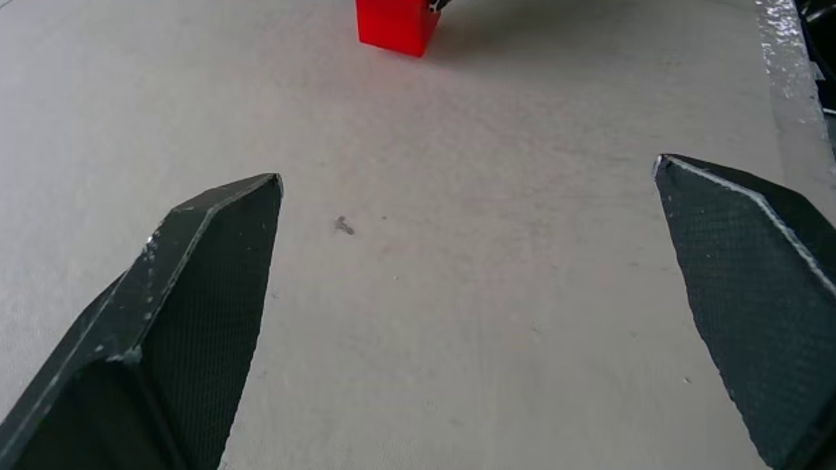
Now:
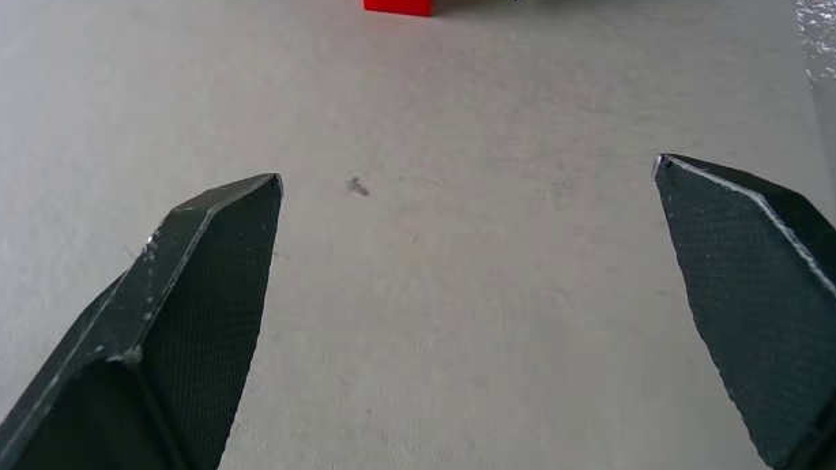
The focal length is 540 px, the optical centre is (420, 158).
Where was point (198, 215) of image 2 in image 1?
on the gripper
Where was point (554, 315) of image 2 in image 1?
[529, 355]
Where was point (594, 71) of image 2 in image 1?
[572, 112]
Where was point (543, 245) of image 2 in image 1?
[521, 286]
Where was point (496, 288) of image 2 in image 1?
[474, 327]
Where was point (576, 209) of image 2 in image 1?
[552, 249]
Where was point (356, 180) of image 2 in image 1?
[342, 219]
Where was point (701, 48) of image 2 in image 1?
[675, 91]
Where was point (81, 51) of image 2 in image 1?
[75, 85]
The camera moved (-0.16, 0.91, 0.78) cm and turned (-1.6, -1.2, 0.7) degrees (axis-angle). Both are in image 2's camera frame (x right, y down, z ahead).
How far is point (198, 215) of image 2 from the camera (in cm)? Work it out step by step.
In image 1: it moves with the camera, so can't triangulate
Depth ≈ 7.4 cm
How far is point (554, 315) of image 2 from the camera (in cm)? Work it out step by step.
In image 1: (529, 355)
Lens distortion: small
Corrected for the turn = (529, 355) rotated by (1.6, 1.2, -0.7) degrees = (542, 338)
Disparity in y = 338 - 315 = 23 px
Pixels from centre = 338 - 158 = 180 px
Depth = (focal length × move down - pixels from centre × move ahead) / disparity = (540 × 0.91 - 180 × 0.78) / 23 = (491.4 - 140.4) / 23 = 351 / 23 = 15.3 cm
